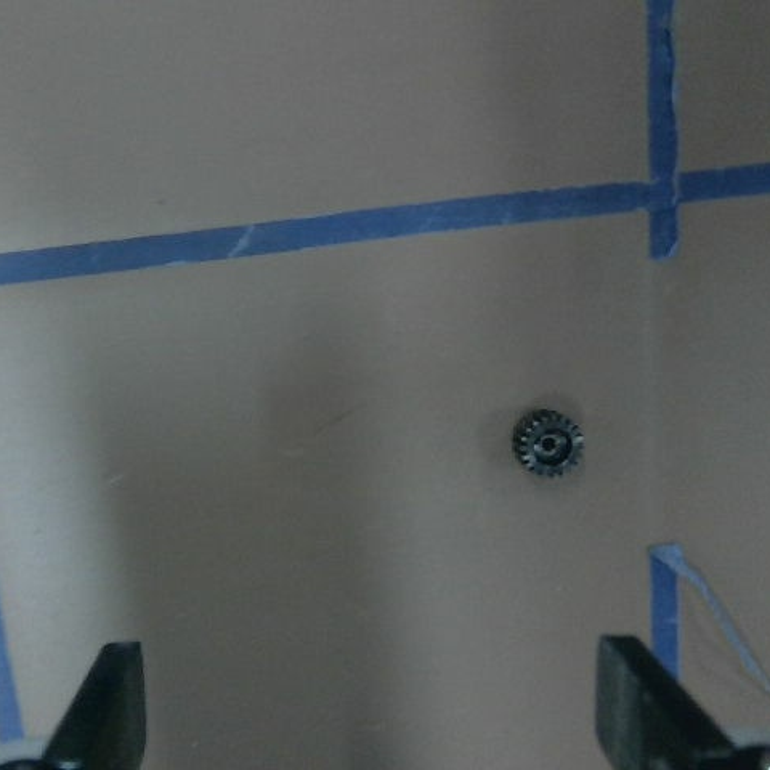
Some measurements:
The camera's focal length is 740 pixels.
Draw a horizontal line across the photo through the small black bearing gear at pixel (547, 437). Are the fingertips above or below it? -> Below
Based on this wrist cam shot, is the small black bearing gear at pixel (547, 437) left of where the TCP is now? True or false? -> False
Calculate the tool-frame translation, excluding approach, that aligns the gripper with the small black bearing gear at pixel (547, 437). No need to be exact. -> 7 centimetres right; 3 centimetres up
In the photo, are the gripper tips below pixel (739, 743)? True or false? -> False
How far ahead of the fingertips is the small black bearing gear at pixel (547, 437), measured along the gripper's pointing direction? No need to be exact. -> Approximately 10 centimetres
